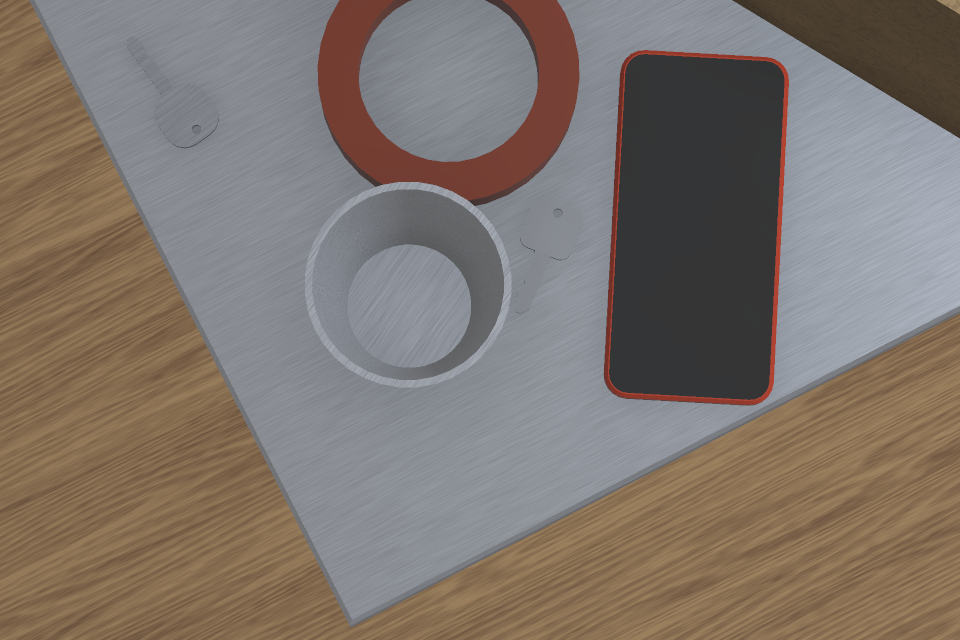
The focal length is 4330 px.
Which one is closer to the lens, the surface at (694, 331) or the surface at (771, 589), in this image? Answer in a sentence.
Between the surface at (694, 331) and the surface at (771, 589), the one that comes first in depth is the surface at (694, 331).
Of the phone at (696, 228) and the surface at (38, 422), which has the smaller depth? Answer in a sentence.
Comparing the phone at (696, 228) with the surface at (38, 422), the nearer to the camera is the phone at (696, 228).
What's the z-distance of the cup at (408, 284) from the camera? Answer in a sentence.
The cup at (408, 284) appears at a camera distance of 6.0 feet.
